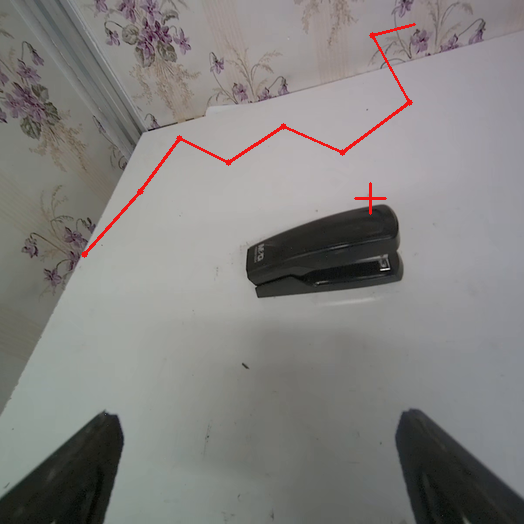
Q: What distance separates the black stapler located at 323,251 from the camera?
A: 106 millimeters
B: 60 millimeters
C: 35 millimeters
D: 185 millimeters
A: D: 185 millimeters
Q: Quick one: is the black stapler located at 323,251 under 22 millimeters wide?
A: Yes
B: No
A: B: No
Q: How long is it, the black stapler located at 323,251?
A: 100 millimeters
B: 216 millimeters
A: A: 100 millimeters
